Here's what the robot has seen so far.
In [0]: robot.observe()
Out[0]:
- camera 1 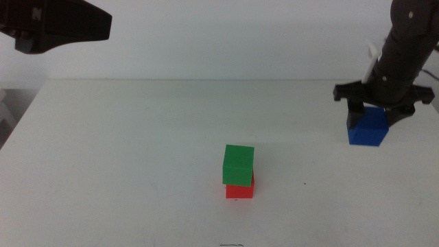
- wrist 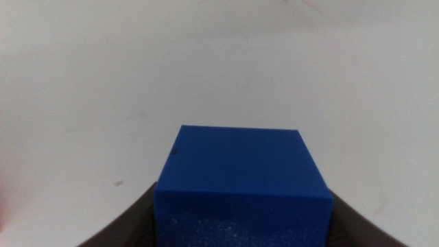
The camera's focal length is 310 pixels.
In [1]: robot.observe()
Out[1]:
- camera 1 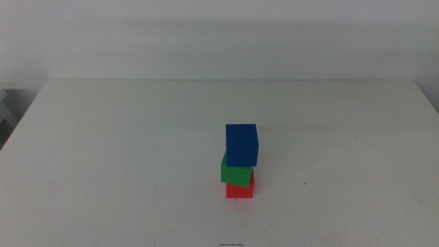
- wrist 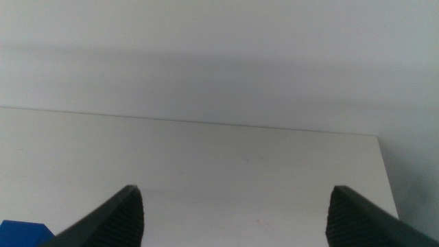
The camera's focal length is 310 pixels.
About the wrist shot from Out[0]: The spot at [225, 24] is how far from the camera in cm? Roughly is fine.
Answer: Approx. 22 cm
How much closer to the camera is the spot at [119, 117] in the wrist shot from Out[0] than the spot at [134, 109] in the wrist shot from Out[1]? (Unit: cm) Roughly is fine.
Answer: 46 cm
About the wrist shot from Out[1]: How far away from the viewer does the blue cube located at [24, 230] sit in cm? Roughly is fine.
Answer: Approx. 36 cm
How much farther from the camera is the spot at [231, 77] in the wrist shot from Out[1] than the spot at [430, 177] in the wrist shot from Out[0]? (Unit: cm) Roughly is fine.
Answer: 36 cm
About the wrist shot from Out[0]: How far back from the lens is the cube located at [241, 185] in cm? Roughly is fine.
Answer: Approx. 10 cm
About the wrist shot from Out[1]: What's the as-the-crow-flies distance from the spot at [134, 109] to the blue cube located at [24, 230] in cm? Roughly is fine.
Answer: Approx. 37 cm
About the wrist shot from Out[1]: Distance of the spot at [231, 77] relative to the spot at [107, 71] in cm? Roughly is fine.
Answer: Approx. 25 cm
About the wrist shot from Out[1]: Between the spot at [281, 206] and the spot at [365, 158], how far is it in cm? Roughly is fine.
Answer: Approx. 20 cm
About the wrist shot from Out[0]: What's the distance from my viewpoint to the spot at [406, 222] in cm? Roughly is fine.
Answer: Approx. 25 cm
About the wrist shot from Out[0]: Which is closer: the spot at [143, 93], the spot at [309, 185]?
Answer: The spot at [309, 185]
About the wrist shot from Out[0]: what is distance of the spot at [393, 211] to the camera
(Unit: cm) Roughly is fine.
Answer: Approx. 25 cm
